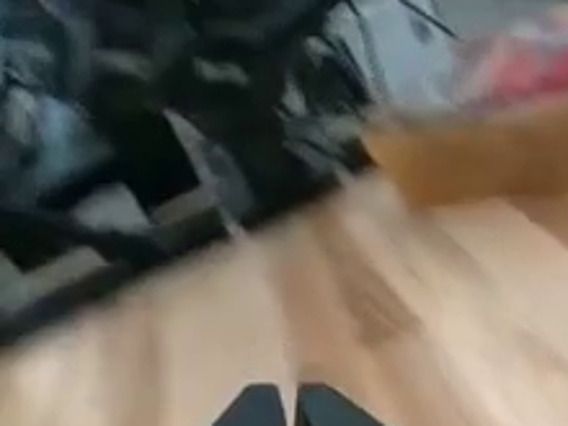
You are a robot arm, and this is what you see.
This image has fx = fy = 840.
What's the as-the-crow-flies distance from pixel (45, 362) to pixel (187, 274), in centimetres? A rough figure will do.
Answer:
Around 15 centimetres
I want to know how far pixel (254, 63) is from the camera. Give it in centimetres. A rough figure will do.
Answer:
Around 75 centimetres
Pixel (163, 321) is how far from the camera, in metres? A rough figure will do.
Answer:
Around 0.69 metres
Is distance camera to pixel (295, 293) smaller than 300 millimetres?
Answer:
No
